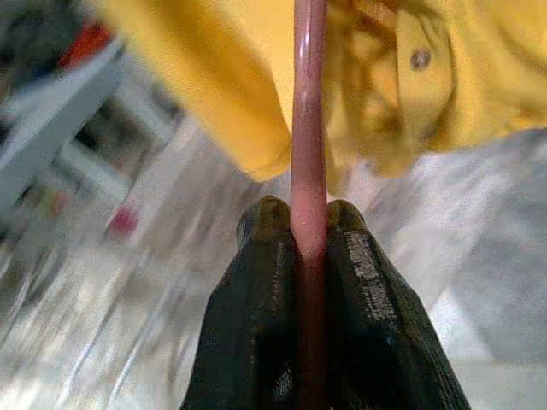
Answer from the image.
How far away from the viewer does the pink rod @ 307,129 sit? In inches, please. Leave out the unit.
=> 3.5
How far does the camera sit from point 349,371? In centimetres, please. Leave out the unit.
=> 6.1
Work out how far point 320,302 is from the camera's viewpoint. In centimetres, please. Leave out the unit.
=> 7.0
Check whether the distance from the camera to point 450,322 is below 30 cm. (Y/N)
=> N
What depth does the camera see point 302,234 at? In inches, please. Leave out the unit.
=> 3.0
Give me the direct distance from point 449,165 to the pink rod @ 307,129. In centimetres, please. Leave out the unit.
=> 100.6
